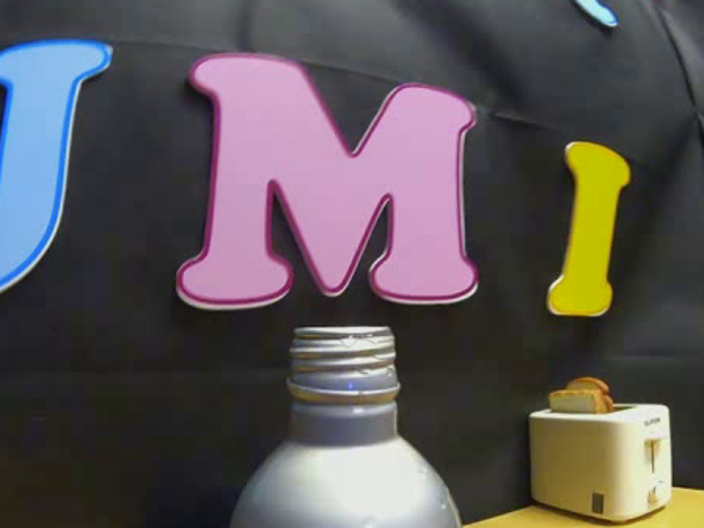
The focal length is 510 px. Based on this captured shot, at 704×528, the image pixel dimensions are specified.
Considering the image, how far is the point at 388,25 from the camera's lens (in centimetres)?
61.5

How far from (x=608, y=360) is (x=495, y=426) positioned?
0.266 m

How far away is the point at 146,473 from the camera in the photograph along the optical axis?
44.8cm

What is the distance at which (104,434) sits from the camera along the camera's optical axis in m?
0.432

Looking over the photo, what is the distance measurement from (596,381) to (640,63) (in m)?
0.792

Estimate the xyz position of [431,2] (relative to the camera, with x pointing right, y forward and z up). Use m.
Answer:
(0.113, 0.662, 0.454)

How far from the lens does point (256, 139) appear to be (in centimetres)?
51.0

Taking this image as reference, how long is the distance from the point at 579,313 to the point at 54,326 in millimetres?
721

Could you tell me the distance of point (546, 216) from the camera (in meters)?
0.708

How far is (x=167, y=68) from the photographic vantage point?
474 millimetres

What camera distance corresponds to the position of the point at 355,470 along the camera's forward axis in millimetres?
85

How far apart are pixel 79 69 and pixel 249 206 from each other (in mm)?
250

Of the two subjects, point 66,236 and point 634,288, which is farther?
point 634,288

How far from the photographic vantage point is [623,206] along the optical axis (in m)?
0.806

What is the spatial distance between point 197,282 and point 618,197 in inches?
27.79

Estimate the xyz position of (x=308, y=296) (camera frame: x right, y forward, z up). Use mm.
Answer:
(-45, 533, -38)

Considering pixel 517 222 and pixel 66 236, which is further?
pixel 517 222

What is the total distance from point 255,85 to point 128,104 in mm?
135

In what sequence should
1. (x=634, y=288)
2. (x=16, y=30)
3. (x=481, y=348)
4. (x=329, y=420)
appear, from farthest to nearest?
(x=634, y=288) > (x=481, y=348) > (x=16, y=30) > (x=329, y=420)

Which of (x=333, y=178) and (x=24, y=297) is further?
(x=333, y=178)

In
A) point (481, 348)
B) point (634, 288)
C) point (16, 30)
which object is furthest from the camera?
point (634, 288)

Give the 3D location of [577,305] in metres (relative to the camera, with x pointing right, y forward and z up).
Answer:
(0.355, 0.747, -0.063)

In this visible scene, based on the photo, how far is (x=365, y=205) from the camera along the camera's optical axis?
565 mm
